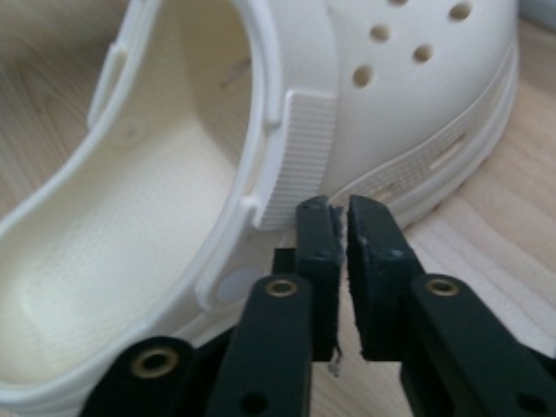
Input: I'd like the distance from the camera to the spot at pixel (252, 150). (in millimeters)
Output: I'd say 88 mm.
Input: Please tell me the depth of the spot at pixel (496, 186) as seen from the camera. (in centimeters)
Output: I'd say 16.0 cm.
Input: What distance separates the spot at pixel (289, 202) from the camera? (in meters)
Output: Somewhere near 0.092 m.
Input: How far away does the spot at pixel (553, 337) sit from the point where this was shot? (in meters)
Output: 0.132 m.
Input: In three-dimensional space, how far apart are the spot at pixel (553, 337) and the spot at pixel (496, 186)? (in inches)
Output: Around 2.5 in.
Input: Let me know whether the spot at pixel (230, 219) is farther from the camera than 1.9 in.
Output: yes
